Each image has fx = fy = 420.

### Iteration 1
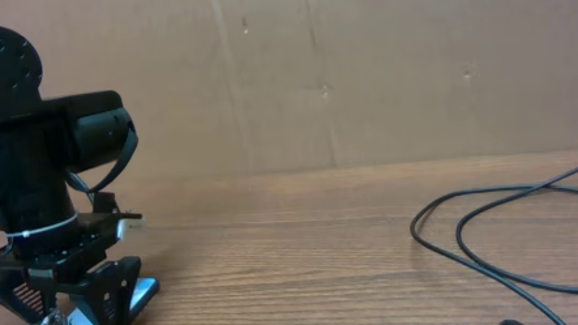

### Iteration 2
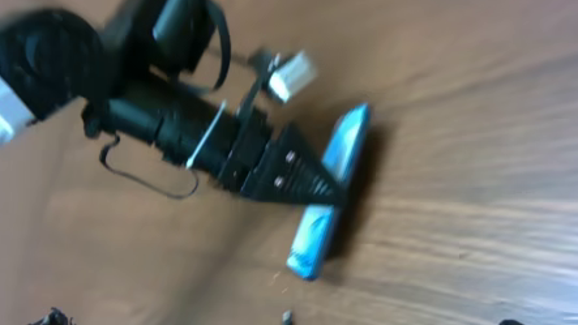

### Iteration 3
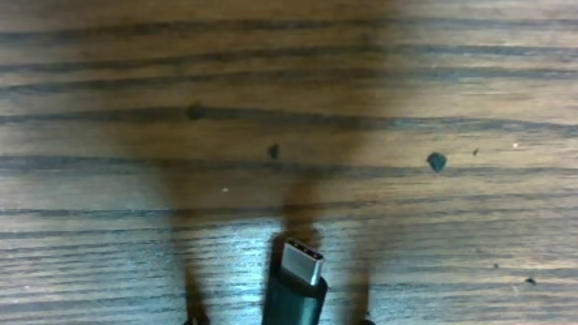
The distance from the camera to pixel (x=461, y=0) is 66 millimetres.
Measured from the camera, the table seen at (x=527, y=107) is 74 millimetres away.
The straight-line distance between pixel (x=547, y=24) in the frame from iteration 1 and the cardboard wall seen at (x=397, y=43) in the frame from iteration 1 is 174 millimetres.
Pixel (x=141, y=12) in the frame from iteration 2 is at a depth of 309 millimetres.
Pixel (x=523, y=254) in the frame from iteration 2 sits 290 millimetres from the camera.
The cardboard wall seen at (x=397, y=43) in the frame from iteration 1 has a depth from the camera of 567 millimetres.
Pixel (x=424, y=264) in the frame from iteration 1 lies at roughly 398 millimetres from the camera.
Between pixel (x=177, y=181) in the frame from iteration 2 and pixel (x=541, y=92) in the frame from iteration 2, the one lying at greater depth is pixel (x=177, y=181) in the frame from iteration 2.
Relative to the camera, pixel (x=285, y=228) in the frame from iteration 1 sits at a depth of 515 millimetres.
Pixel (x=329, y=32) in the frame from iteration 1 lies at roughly 590 millimetres from the camera.
